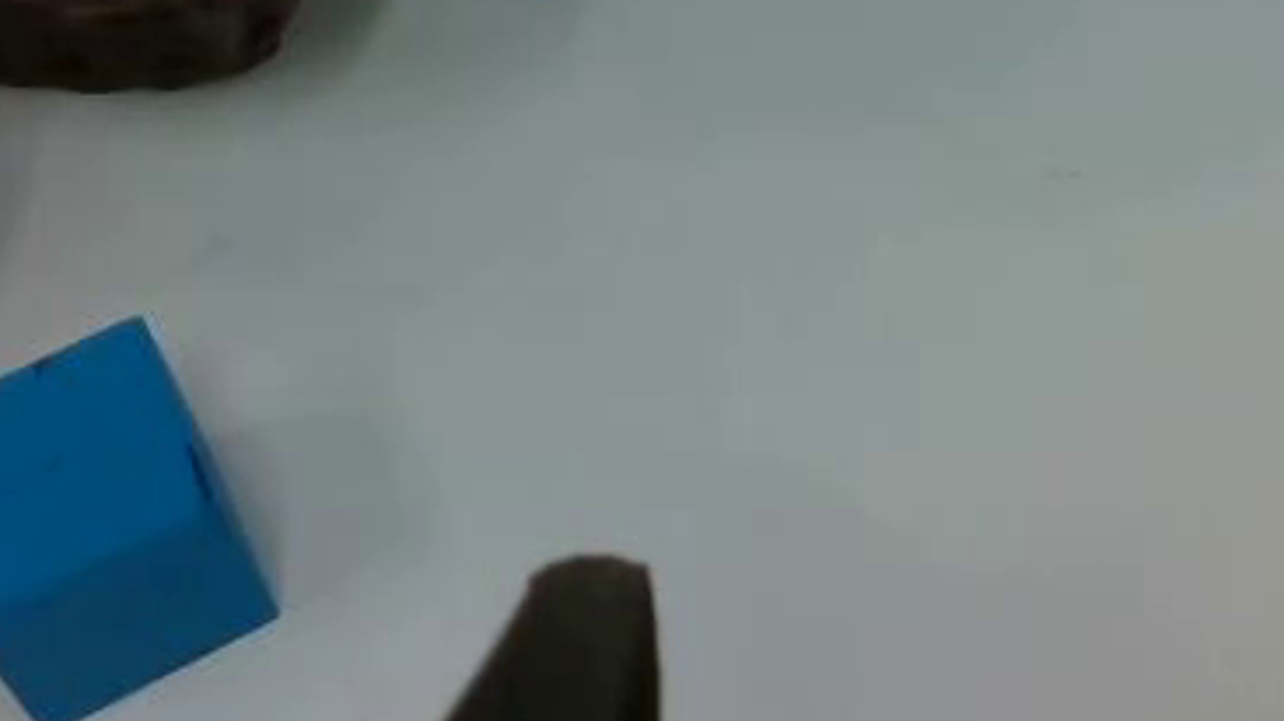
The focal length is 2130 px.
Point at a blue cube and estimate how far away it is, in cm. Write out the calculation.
Location: (82, 519)
Edges: (8, 373), (151, 680)
Apparent size = sqrt((151 - 8)^2 + (680 - 373)^2) = 339 px
Real size ≈ 6.6 cm
Distance from the camera = focal length * real size / apparent size = 2130 * 6.6 / 339 = 41.5 cm
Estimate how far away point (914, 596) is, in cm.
42.2
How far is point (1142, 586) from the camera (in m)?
0.420
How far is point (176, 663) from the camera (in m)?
0.420
